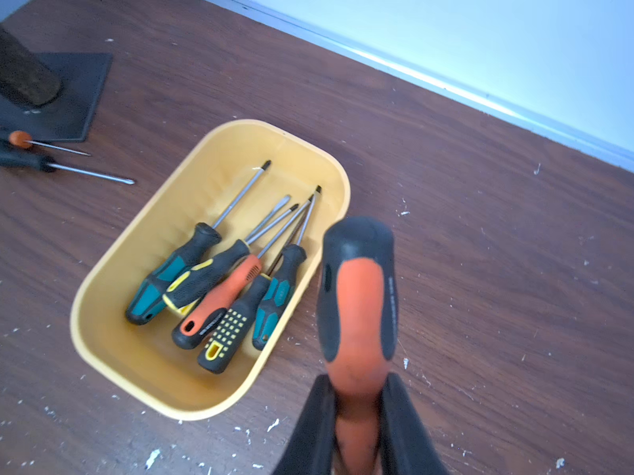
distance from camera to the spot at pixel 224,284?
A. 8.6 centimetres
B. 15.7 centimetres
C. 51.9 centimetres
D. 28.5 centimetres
D
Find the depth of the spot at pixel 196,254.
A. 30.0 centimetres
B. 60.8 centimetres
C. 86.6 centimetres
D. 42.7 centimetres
A
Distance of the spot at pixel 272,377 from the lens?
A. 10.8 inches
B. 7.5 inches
A
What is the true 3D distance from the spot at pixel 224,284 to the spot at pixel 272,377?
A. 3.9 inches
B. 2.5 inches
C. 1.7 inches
A
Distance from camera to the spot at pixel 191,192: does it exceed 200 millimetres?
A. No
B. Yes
B
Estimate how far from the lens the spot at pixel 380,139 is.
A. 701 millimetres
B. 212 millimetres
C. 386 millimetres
C
